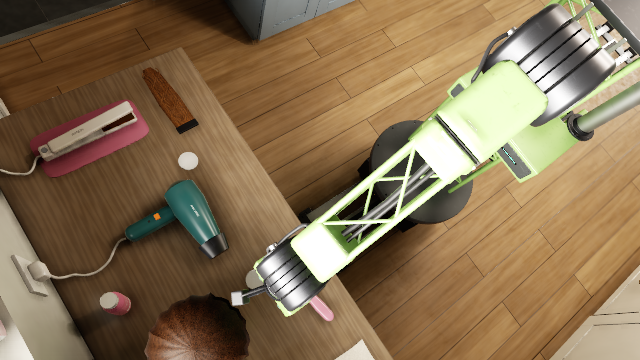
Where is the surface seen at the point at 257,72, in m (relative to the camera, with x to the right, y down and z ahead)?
(-0.319, -0.549, 2.220)

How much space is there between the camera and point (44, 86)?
76.39 inches

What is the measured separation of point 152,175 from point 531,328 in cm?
187.9

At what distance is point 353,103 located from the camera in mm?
2290

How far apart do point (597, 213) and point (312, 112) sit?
1.677 metres

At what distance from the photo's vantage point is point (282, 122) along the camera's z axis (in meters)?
2.155

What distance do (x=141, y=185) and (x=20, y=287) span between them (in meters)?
0.388

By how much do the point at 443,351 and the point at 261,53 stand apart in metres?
1.694

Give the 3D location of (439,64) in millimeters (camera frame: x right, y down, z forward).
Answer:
(693, -669, 2521)

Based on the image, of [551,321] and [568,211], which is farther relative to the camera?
[568,211]

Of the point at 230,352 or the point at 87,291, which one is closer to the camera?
the point at 230,352

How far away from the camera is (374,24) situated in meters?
2.511

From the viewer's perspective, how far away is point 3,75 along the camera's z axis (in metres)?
1.915

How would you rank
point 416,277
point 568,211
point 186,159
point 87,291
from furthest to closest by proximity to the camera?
point 568,211, point 416,277, point 186,159, point 87,291

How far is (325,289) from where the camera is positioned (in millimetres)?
1136

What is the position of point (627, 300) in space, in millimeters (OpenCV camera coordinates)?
(1416, 555, 2003)

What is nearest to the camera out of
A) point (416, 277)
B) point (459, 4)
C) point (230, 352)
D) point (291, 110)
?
point (230, 352)

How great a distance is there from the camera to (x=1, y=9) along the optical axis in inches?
79.43

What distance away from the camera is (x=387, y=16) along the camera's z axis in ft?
8.382

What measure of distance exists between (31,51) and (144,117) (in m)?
1.230

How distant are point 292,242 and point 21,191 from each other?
794 mm

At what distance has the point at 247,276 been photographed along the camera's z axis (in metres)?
1.096

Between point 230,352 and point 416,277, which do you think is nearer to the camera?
point 230,352
